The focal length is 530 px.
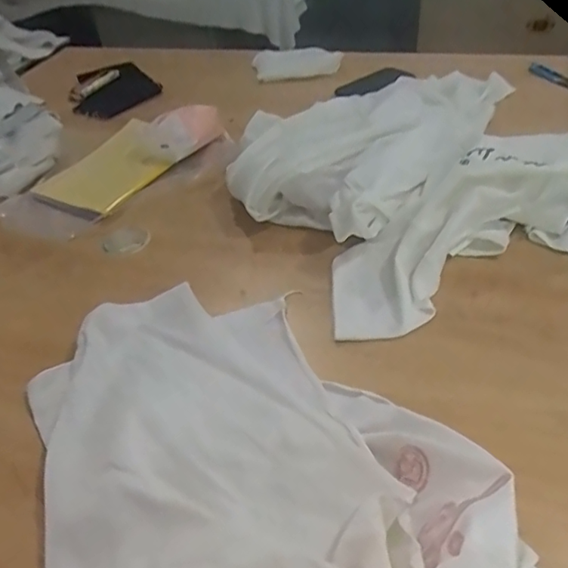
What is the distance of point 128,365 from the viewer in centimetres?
52.9

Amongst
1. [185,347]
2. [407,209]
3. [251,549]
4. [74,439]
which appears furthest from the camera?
[407,209]

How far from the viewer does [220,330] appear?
1.858ft

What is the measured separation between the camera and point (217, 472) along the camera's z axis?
44.8cm

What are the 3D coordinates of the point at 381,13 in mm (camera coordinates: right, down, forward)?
(359, -990, 1933)

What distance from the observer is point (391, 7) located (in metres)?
1.92

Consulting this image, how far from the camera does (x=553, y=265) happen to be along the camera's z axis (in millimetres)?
597

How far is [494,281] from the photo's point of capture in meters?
0.59

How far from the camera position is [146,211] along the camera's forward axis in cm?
77.2

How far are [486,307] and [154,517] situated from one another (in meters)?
0.39

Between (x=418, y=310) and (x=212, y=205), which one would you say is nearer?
(x=418, y=310)

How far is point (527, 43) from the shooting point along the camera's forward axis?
1.74 meters

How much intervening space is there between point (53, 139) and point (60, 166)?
0.212 ft

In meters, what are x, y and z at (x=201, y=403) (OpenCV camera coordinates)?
(-0.078, 0.113, 0.496)

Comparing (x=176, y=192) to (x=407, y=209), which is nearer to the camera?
(x=407, y=209)

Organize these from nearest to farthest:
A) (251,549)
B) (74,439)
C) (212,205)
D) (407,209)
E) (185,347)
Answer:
1. (251,549)
2. (74,439)
3. (185,347)
4. (407,209)
5. (212,205)

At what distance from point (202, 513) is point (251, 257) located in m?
0.33

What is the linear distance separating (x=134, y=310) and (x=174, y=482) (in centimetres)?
22.2

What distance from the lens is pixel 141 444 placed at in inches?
18.37

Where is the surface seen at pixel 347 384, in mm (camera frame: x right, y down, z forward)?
(61, 96, 507)

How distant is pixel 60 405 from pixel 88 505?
0.394ft

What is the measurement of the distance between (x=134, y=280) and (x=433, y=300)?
37.7 cm

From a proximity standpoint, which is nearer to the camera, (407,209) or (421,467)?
(421,467)
